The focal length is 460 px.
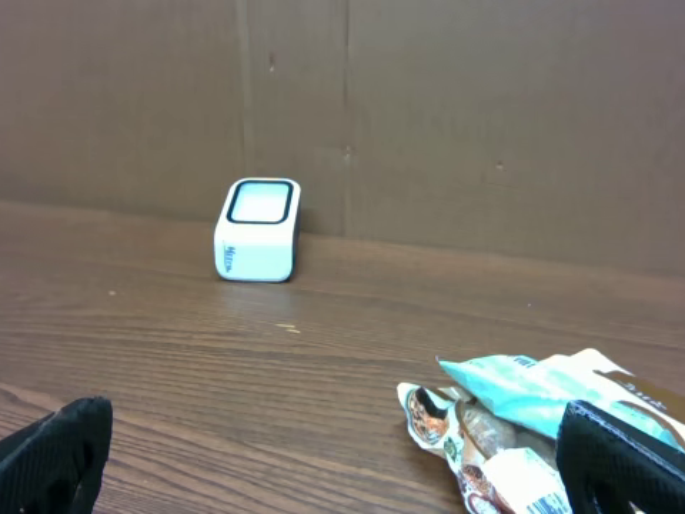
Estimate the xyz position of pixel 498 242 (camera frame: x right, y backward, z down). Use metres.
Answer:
(0.201, -0.601, -0.019)

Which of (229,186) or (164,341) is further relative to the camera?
(229,186)

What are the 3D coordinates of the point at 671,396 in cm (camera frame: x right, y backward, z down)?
(25.4, -36.1, 10.7)

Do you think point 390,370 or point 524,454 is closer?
point 524,454

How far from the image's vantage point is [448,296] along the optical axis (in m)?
0.508

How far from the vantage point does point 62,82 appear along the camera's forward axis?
27.14 inches

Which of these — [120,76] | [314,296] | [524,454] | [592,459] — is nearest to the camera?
[592,459]

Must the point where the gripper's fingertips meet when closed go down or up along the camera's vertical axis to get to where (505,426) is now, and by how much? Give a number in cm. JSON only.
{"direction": "down", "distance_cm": 7.3}

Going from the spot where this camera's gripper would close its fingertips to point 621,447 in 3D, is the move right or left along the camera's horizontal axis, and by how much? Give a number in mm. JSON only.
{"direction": "right", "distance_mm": 48}

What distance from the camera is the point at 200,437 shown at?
324 mm

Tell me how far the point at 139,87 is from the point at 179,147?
9.9 centimetres

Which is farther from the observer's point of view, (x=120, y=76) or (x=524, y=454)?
(x=120, y=76)

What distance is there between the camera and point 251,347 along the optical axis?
1.379ft

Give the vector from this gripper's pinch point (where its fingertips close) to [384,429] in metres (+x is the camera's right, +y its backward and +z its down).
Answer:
(0.033, -0.240, 0.090)

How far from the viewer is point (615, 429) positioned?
0.078 meters

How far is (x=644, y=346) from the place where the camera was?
16.86 inches

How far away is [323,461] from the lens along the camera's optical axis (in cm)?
30.8

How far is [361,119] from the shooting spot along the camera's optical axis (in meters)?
0.585

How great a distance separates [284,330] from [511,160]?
336 millimetres

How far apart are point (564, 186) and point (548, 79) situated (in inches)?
4.89

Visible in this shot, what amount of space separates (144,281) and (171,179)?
9.20 inches

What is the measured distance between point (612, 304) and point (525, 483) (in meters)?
0.305

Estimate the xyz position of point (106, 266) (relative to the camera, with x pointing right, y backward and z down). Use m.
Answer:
(-0.292, -0.563, 0.011)

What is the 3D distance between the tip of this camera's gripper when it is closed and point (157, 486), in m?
0.250

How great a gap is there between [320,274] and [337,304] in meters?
0.070

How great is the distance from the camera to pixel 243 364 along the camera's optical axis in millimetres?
397

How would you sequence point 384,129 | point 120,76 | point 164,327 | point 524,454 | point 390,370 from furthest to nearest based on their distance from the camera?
1. point 120,76
2. point 384,129
3. point 164,327
4. point 390,370
5. point 524,454
